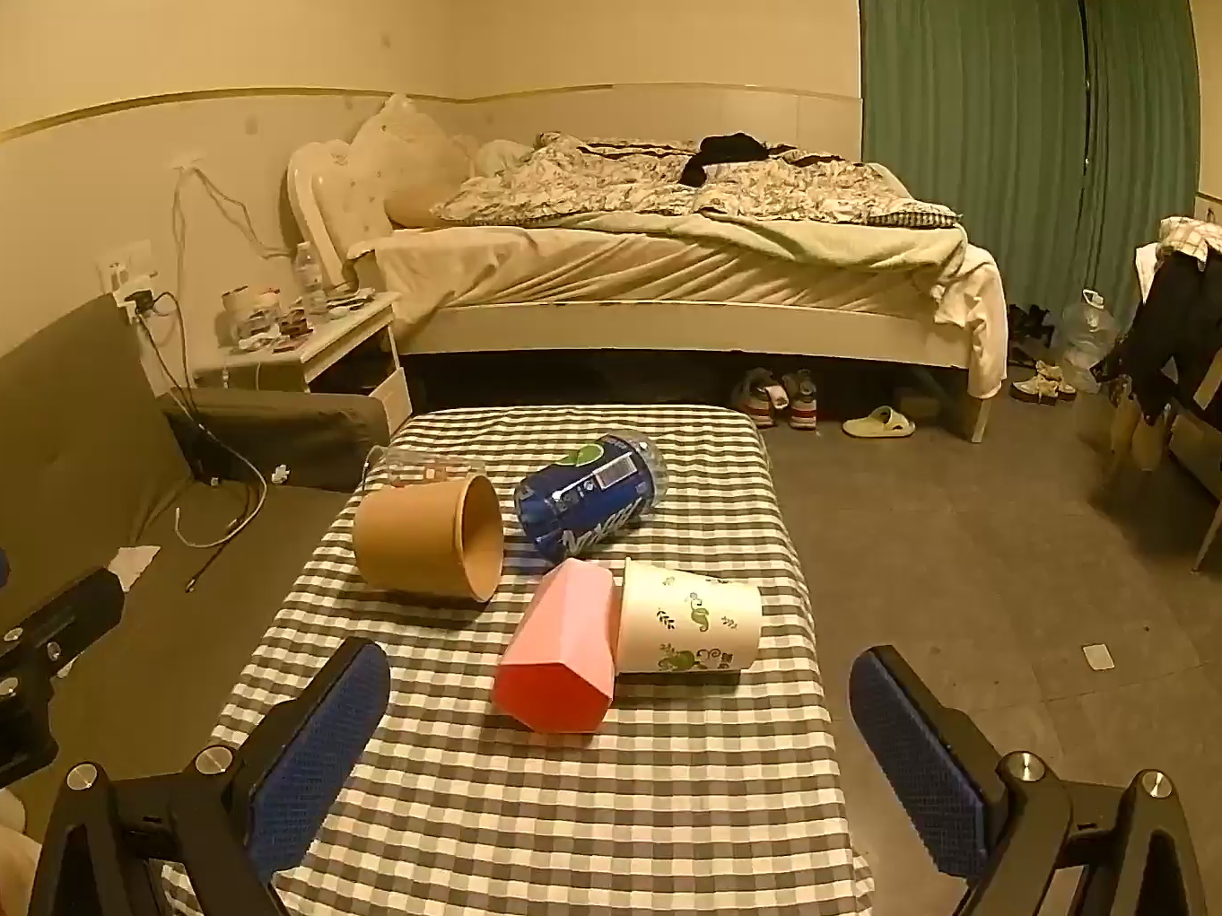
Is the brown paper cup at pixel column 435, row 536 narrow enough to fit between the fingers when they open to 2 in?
no

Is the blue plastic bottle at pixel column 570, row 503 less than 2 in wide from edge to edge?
no

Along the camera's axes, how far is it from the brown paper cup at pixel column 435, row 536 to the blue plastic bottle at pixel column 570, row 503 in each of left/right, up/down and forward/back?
3.2 in right, 0.8 in up and 2.1 in forward

